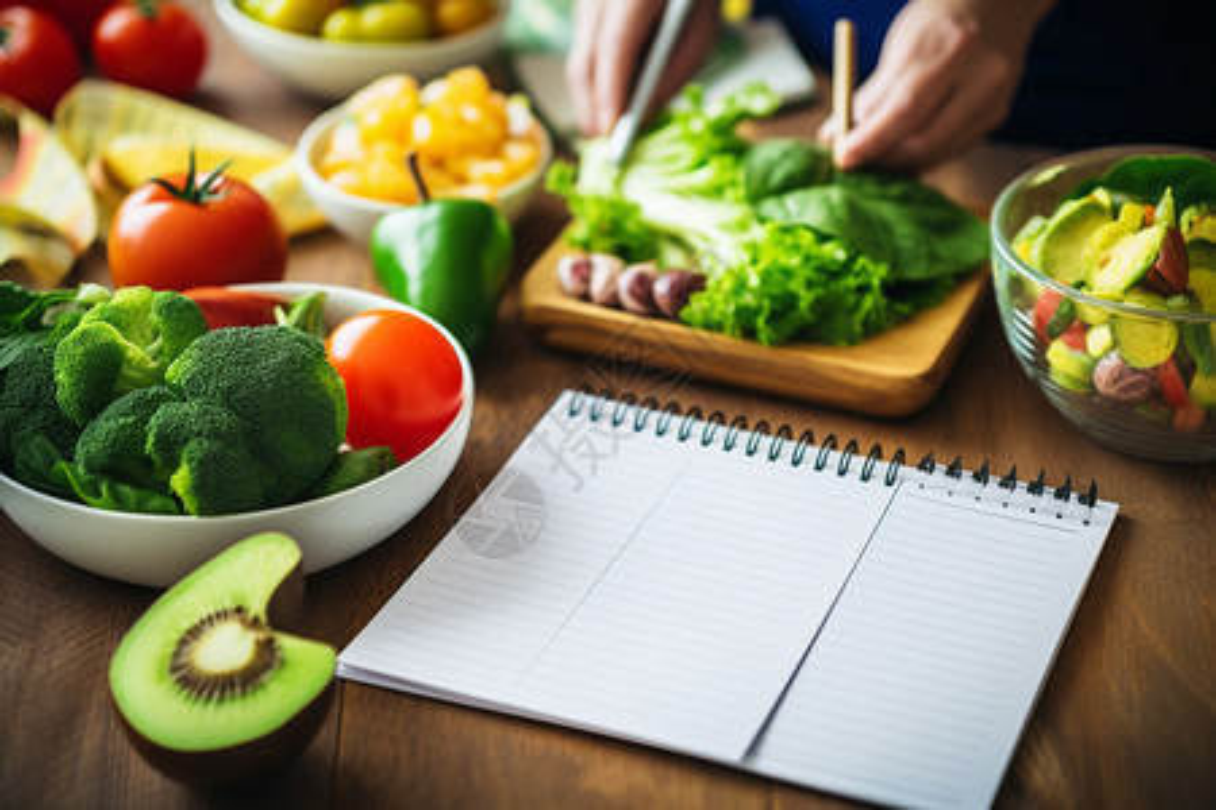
Grasp planning: width of the kiwi slice (m)?
0.052 metres

I want to know how far the blank page @ (625, 581) is from the kiwi slice @ (222, 668). Give it in m.
0.119 metres

